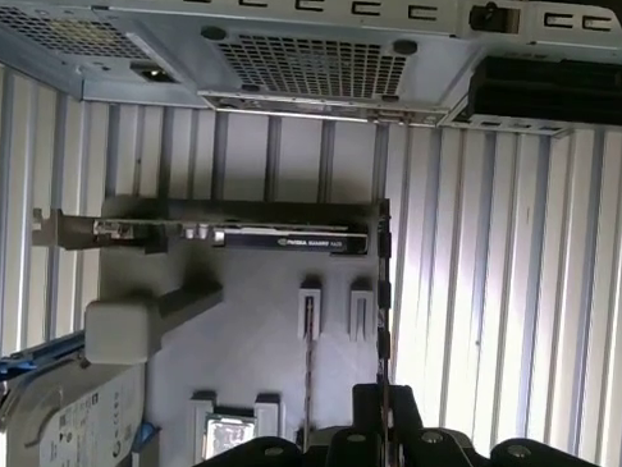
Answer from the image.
Q: Estimate, in the real 3D scene, the distance from the big card seen at (233, 238) to point (534, 64). (Unit: centimeters)
A: 18.0 cm.
Q: Relative to the camera, is point (197, 351) farther off than the big card seen at (233, 238)?
A: Yes.
Q: Looking at this photo, what's the depth of point (582, 168) in centimeters?
A: 35.5 cm.
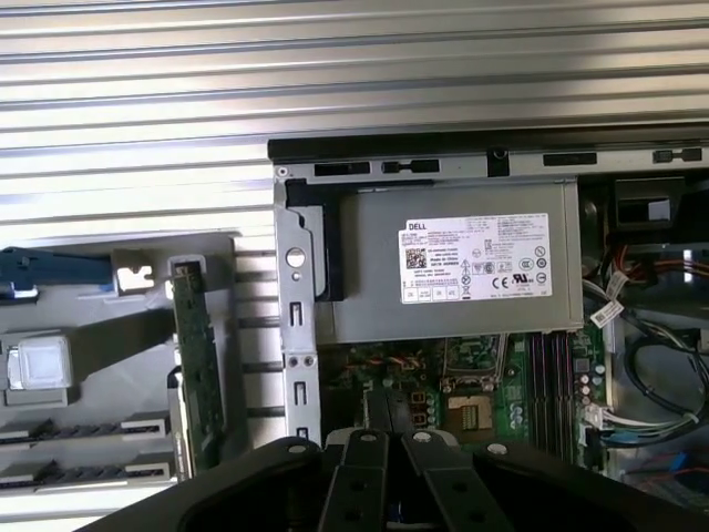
Q: Estimate, in the real 3D scene, the distance from the ram seen at (194, 367) to point (614, 141). (Unit: centimeters)
A: 29.5 cm.
Q: Relative to the camera, is the motherboard seen at (487, 382) farther off than the ram seen at (194, 367)?
A: Yes.
Q: Looking at this photo, what's the depth of point (614, 141) in centimeters?
A: 21.3 cm.
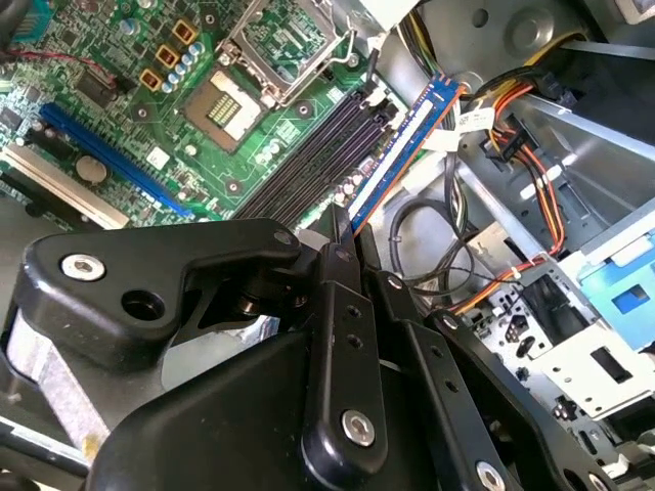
Q: Estimate, in the real 3D scene, the distance from the ram seen at (401, 153) to point (474, 180). (Unit: centimeters)
A: 11.0 cm.
Q: Relative to the camera, is point (305, 312) farther off than the ram seen at (401, 153)?
A: No.
Q: Looking at this photo, what's the depth of point (101, 295) in centimeters?
A: 6.6 cm.
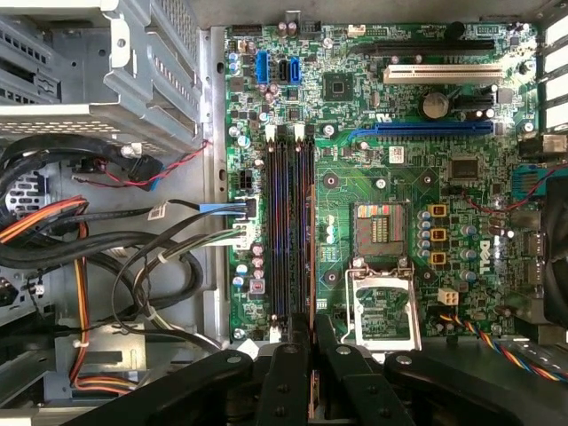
Q: Estimate, in the real 3D scene, the distance from point (382, 72) to the processor socket seen at (381, 223). (Unit: centimeters)
A: 11.6 cm.
Q: Looking at this photo, what's the depth of point (524, 191) in centimeters?
A: 26.7 cm.
